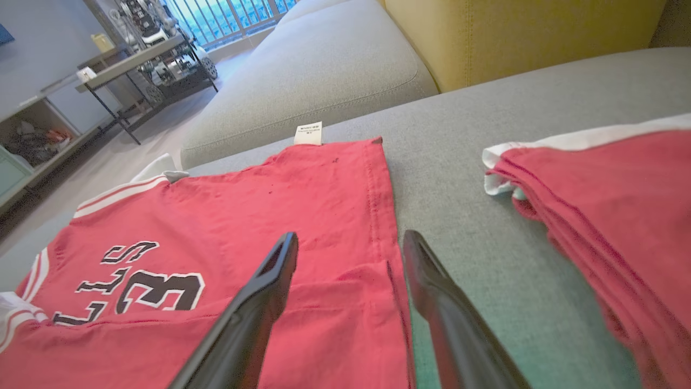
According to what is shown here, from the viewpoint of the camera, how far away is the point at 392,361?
0.116m

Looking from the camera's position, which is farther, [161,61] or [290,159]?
[161,61]

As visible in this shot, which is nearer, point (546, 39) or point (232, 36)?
point (546, 39)

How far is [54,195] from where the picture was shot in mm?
1661

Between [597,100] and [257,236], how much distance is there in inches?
12.24

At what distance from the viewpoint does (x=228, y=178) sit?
0.275m

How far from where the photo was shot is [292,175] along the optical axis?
0.774 feet

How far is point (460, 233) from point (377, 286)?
0.061 metres

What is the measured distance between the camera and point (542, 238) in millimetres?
143

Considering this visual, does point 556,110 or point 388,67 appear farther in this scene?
point 388,67

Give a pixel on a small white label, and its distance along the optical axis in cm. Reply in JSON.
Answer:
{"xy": [307, 133], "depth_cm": 25.8}

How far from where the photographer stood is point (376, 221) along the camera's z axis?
17.3 cm

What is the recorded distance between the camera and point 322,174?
0.216 metres

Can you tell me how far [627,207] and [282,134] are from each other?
491 millimetres

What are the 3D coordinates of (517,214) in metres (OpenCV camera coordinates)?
(0.102, -0.001, 0.157)

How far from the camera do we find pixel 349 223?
0.178m

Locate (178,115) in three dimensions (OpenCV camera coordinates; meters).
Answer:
(-1.302, -0.789, 2.050)

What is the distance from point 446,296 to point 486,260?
0.086 meters
